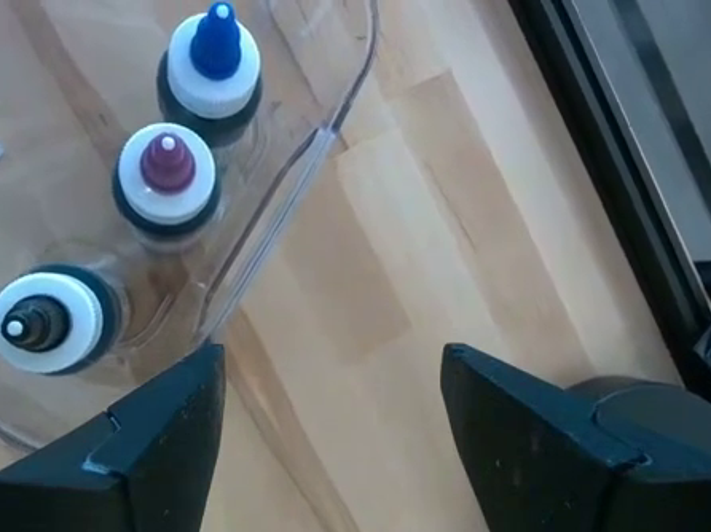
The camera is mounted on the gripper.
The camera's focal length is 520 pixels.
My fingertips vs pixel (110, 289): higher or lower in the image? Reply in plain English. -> In the image, the fingertips appear lower than pixel (110, 289).
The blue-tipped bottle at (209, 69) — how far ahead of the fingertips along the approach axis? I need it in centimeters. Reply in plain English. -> The along-axis distance from the fingertips to the blue-tipped bottle at (209, 69) works out to 6.4 cm.
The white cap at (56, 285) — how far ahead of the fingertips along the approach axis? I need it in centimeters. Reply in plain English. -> The along-axis distance from the fingertips to the white cap at (56, 285) works out to 3.4 cm.
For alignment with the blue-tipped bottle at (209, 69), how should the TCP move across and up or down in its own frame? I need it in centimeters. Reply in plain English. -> To center the blue-tipped bottle at (209, 69) on the tool axis, the gripper moves 3.6 cm left and 6.2 cm up.
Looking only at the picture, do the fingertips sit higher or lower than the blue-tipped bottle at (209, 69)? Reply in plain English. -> In the picture, the fingertips appear lower than the blue-tipped bottle at (209, 69).
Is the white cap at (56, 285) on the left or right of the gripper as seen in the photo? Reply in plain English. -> Measured against the claw, the white cap at (56, 285) lies left.
